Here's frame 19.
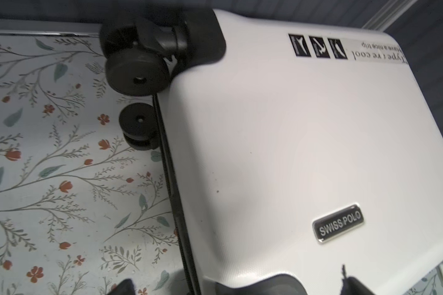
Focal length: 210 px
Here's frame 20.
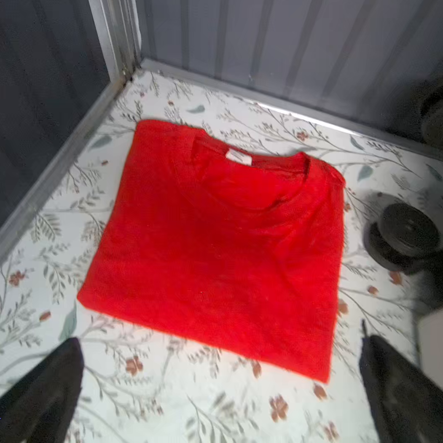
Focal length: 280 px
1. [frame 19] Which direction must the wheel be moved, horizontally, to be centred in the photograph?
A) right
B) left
A)
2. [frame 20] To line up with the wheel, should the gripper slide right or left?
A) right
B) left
A)
